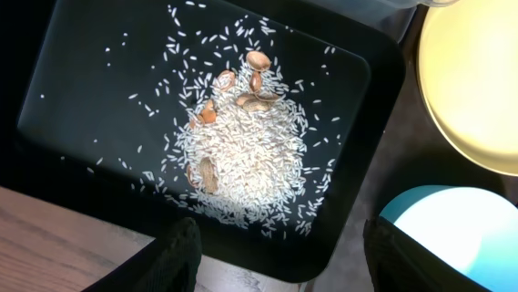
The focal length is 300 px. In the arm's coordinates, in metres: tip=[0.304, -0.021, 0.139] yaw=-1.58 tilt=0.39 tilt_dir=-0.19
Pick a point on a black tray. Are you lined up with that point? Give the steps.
Black tray: at (60, 182)
Going straight down, the gripper lands at: (265, 158)
Gap right in the picture ~ -0.154 m
Gap up in the picture ~ -0.017 m
Picture right, in the arm's axes = (cos(yaw), sin(yaw)) = (cos(-1.58), sin(-1.58)) = (-0.009, -1.000)
Picture up, in the arm's axes = (-sin(yaw), cos(yaw)) = (1.000, -0.009)
Move = gap right * picture right + gap up * picture up = -0.154 * (-0.009, -1.000) + (-0.017) * (1.000, -0.009) = (-0.016, 0.154) m
New position = tip + move = (0.304, -0.021) + (-0.016, 0.154) = (0.288, 0.133) m
Distance to move = sqrt((-0.016)**2 + 0.154**2) = 0.155 m
Lined up (within 0.02 m)? 0.155 >= 0.02, so no
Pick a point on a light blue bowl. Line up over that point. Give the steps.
Light blue bowl: at (461, 220)
Going straight down, the gripper lands at: (265, 158)
Gap right in the picture ~ 0.166 m
Gap up in the picture ~ -0.053 m
Picture right, in the arm's axes = (cos(yaw), sin(yaw)) = (cos(-1.58), sin(-1.58)) = (-0.009, -1.000)
Picture up, in the arm's axes = (-sin(yaw), cos(yaw)) = (1.000, -0.009)
Move = gap right * picture right + gap up * picture up = 0.166 * (-0.009, -1.000) + (-0.053) * (1.000, -0.009) = (-0.054, -0.166) m
New position = tip + move = (0.304, -0.021) + (-0.054, -0.166) = (0.250, -0.187) m
Distance to move = sqrt((-0.054)**2 + (-0.166)**2) = 0.175 m
Lined up to begin with (within 0.02 m)? 0.175 >= 0.02, so no
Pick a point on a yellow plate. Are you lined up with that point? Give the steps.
Yellow plate: at (494, 40)
Going straight down, the gripper lands at: (265, 158)
Gap right in the picture ~ 0.188 m
Gap up in the picture ~ 0.097 m
Picture right, in the arm's axes = (cos(yaw), sin(yaw)) = (cos(-1.58), sin(-1.58)) = (-0.009, -1.000)
Picture up, in the arm's axes = (-sin(yaw), cos(yaw)) = (1.000, -0.009)
Move = gap right * picture right + gap up * picture up = 0.188 * (-0.009, -1.000) + 0.097 * (1.000, -0.009) = (0.095, -0.189) m
New position = tip + move = (0.304, -0.021) + (0.095, -0.189) = (0.399, -0.210) m
Distance to move = sqrt(0.095**2 + (-0.189)**2) = 0.212 m
Lined up (within 0.02 m)? 0.212 >= 0.02, so no
